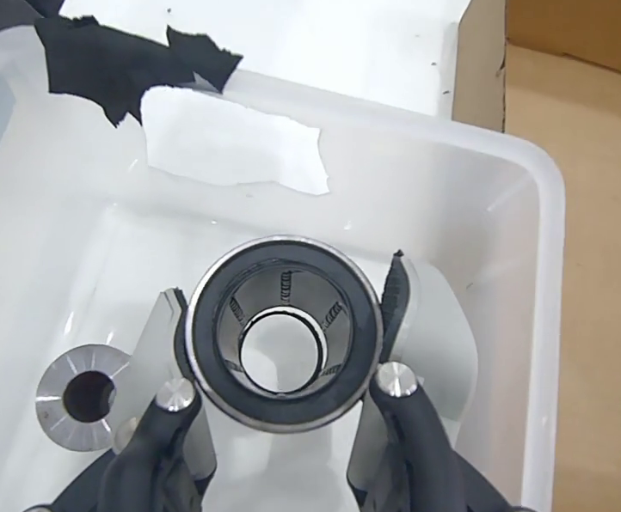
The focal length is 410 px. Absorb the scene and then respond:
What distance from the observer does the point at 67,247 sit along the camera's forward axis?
0.206 meters

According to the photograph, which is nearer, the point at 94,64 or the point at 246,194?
the point at 94,64

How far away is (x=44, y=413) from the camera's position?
0.138m

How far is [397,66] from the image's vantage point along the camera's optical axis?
28.0cm

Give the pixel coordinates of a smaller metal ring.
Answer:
(52, 423)

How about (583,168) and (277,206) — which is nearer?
(277,206)

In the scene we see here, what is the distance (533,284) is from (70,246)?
0.210 m

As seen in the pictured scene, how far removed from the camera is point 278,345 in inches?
8.12

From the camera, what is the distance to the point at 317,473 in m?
0.187

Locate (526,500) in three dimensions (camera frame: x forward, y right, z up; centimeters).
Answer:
(10.4, 5.8, -6.6)

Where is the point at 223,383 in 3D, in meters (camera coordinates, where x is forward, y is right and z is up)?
(0.099, -0.022, -0.031)

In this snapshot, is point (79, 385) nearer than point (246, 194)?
Yes

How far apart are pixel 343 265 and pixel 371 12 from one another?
0.833ft

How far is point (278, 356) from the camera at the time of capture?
0.670 ft

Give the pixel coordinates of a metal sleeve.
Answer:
(212, 358)

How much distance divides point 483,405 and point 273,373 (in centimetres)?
10.3

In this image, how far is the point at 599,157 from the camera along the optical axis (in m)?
0.269

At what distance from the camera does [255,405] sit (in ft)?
0.320

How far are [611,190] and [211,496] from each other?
0.295 meters
